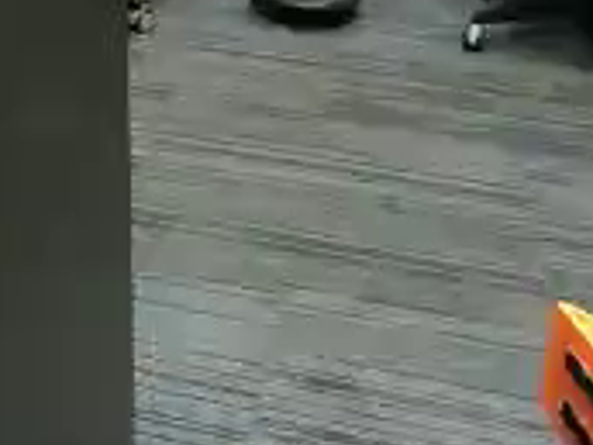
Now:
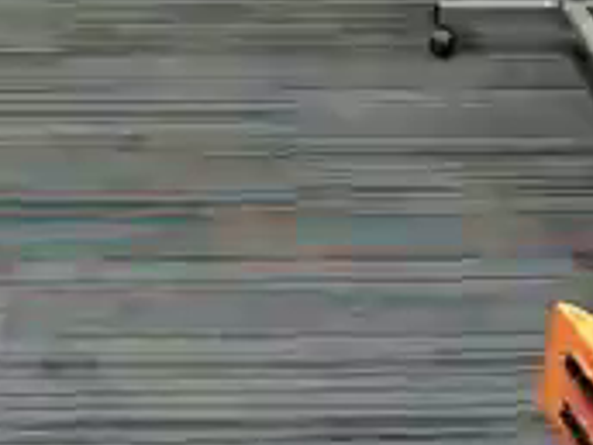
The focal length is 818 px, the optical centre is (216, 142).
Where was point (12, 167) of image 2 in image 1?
[278, 204]
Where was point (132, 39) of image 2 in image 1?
[386, 113]
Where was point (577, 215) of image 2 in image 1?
out of view
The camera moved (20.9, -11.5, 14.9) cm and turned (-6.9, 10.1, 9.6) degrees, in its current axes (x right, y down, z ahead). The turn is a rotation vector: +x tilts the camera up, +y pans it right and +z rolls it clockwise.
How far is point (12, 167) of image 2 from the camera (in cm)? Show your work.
Match in image 1: (278, 204)
Lens distortion: small
With the camera's turn undone = (278, 204) rotated by (6.9, -10.1, -9.6) degrees = (135, 106)
Parallax in x = 135 - 12 = 123 px
Pixels from centre = 135 - 216 = -81 px
Depth = (focal length * move right - pixels from centre * move ahead) / parallax = (818 * 20.9 - (-81) * 14.9) / 123 = (17096.2 - (-1206.9)) / 123 = 18303.1 / 123 = 148.8 cm
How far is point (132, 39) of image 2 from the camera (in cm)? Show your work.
Match in image 1: (386, 113)
Lens distortion: small
With the camera's turn undone = (386, 113) rotated by (6.9, -10.1, -9.6) degrees = (226, -1)
Parallax in x = 226 - 132 = 94 px
Pixels from centre = 226 - 216 = 10 px
Depth = (focal length * move right - pixels from centre * move ahead) / parallax = (818 * 20.9 - 10 * 14.9) / 94 = (17096.2 - 149) / 94 = 16947.2 / 94 = 180.3 cm
